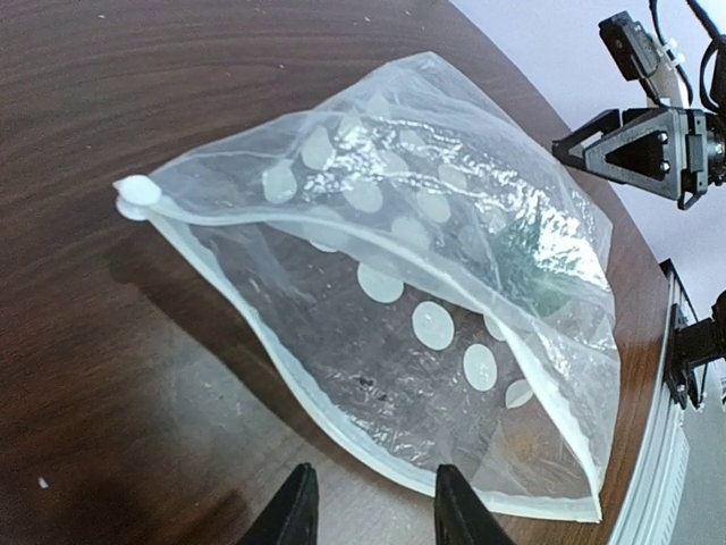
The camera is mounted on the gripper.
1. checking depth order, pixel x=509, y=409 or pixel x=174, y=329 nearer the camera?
pixel x=174, y=329
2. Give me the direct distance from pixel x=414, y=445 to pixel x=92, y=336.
approx. 15.9 cm
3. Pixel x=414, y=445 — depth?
approx. 18.0 cm
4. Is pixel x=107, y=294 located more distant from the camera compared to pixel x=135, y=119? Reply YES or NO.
NO
